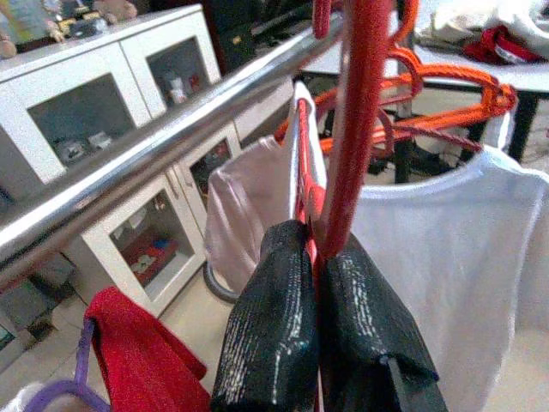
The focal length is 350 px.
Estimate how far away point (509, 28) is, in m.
0.683
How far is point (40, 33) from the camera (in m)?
1.008
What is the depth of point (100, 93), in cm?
90.9
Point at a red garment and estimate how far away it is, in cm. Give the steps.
Pixel: (496, 47)
Endpoints: (503, 26), (503, 63)
Apparent size = 63 − 26 = 37 px
Physical size ≈ 7.5 cm
Depth = focal length × physical size / apparent size = 350 × 7.5 / 37 = 70.9 cm
